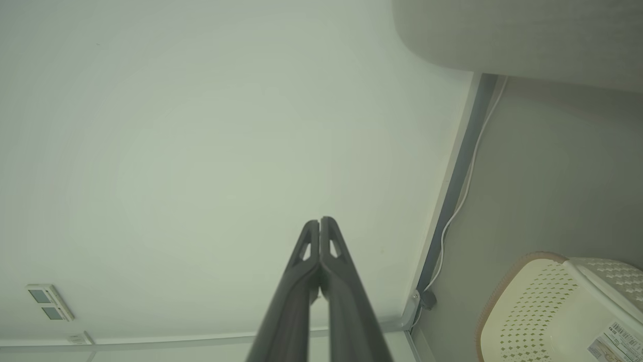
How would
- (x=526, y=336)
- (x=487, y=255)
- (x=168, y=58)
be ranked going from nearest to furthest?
1. (x=526, y=336)
2. (x=168, y=58)
3. (x=487, y=255)

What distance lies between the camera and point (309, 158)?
70.2 centimetres

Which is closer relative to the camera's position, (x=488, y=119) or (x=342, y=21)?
(x=342, y=21)

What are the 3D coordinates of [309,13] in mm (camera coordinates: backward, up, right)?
(-572, 362, -27)

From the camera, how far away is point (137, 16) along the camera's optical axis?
0.519 metres

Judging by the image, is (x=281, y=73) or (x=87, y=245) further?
(x=87, y=245)

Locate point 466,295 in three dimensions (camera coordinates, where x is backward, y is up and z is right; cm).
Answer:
(-75.5, -35.4, 44.8)

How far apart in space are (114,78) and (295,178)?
18.60 inches

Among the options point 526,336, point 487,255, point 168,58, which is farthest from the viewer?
point 487,255

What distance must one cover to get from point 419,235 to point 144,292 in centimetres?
96.0

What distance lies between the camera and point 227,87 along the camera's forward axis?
1.976 feet

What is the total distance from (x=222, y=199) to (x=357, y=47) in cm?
52.2

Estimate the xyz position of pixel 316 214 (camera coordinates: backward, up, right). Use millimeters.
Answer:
(-768, -102, -18)

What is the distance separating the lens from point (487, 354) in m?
0.467

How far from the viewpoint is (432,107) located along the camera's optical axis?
701mm

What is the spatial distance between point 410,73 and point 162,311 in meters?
1.093

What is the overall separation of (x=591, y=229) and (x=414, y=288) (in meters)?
0.638

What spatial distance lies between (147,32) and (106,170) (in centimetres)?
35.7

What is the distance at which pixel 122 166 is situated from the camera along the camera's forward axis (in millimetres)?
635

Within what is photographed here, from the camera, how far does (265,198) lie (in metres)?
0.727

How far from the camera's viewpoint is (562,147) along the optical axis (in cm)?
48.8

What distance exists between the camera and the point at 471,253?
0.738 m

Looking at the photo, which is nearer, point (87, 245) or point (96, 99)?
point (96, 99)
